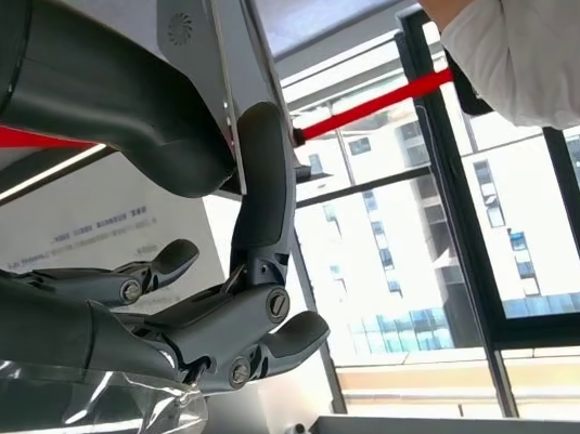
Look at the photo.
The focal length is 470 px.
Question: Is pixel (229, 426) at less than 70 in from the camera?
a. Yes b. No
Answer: b

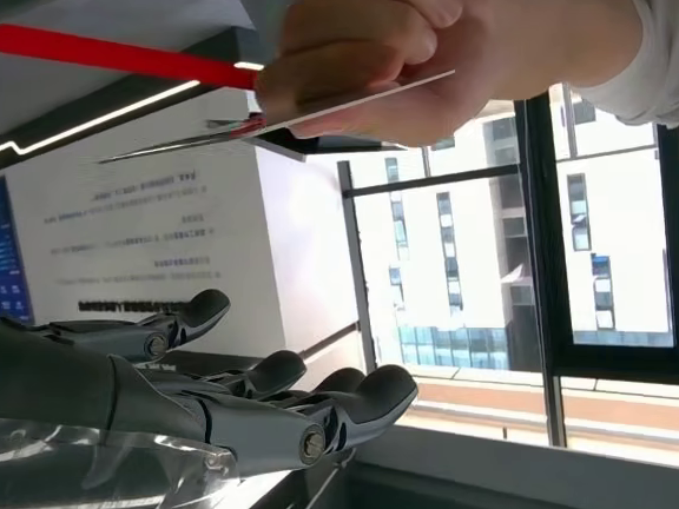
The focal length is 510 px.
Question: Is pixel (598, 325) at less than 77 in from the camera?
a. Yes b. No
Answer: b

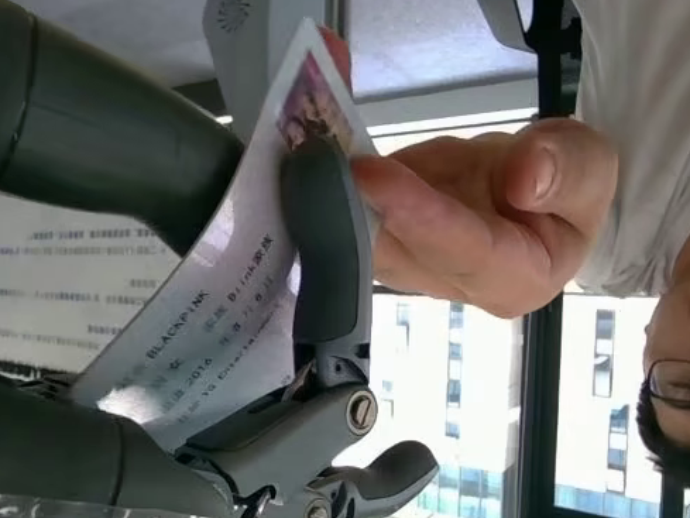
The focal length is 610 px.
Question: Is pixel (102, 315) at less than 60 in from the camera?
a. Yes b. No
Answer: b

